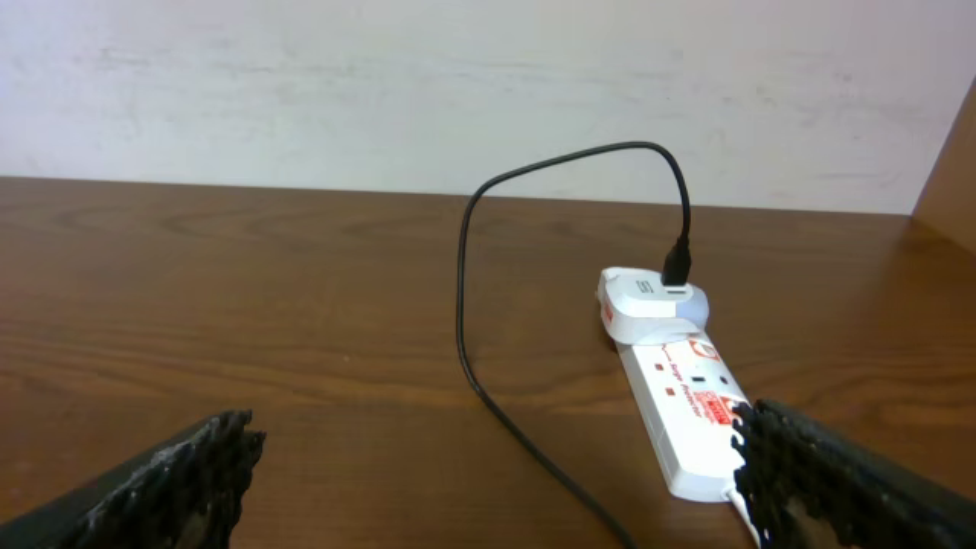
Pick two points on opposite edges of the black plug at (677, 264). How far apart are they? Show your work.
True size ≈ 3.4 cm
Edge pixels: (672, 286), (684, 238)
Size in the image = √((684 − 672)² + (286 − 238)²) = 49 px
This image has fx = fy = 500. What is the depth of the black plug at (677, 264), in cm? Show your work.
Depth = focal length × true size ÷ size in the image = 500 × 3.4 ÷ 49 = 34.7 cm
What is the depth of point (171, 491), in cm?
7.0
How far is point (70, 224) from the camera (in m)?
0.517
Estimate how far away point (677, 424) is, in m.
0.288
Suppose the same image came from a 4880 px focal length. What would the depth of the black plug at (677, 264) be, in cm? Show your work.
Depth = focal length × true size ÷ size in the image = 4880 × 3.4 ÷ 49 = 338.6 cm
